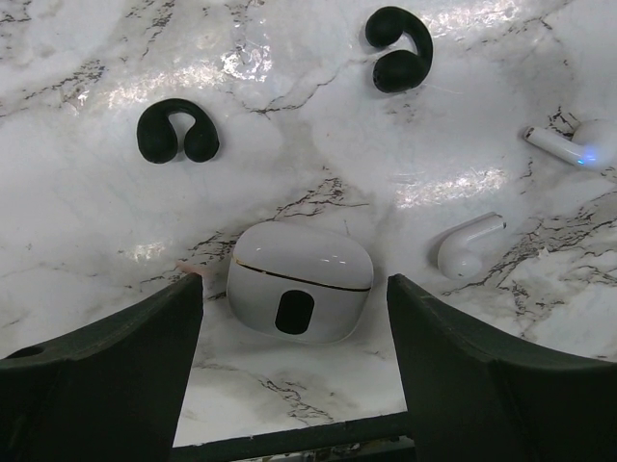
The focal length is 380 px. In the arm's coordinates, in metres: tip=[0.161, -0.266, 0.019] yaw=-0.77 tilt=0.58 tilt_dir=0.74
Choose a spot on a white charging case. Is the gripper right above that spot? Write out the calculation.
White charging case: pixel (301, 279)
Going straight down, the gripper lands at: (294, 283)
Error right in the image ≈ 0.002 m
Error up in the image ≈ 0.006 m
Image right, in the arm's axes = (cos(yaw), sin(yaw)) = (cos(-0.77), sin(-0.77)) = (0.718, -0.696)
Image up, in the arm's axes = (-sin(yaw), cos(yaw)) = (0.696, 0.718)
Move = error right * image right + error up * image up = 0.002 * (0.718, -0.696) + 0.006 * (0.696, 0.718) = (0.006, 0.003) m
Target = tip + move = (0.161, -0.266) + (0.006, 0.003) = (0.167, -0.263) m
Distance to move = sqrt(0.006^2 + 0.003^2) = 0.007 m
Lined up (within 0.02 m)? 0.007 < 0.02, so yes
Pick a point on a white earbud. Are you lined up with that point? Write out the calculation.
White earbud: pixel (457, 262)
Going straight down, the gripper lands at: (294, 283)
Error right in the image ≈ 0.064 m
Error up in the image ≈ 0.009 m
Image right, in the arm's axes = (cos(yaw), sin(yaw)) = (cos(-0.77), sin(-0.77)) = (0.718, -0.696)
Image up, in the arm's axes = (-sin(yaw), cos(yaw)) = (0.696, 0.718)
Move = error right * image right + error up * image up = 0.064 * (0.718, -0.696) + 0.009 * (0.696, 0.718) = (0.052, -0.038) m
Target = tip + move = (0.161, -0.266) + (0.052, -0.038) = (0.213, -0.304) m
Distance to move = sqrt(0.052^2 + (-0.038)^2) = 0.064 m
Lined up (within 0.02 m)? 0.064 >= 0.02, so no
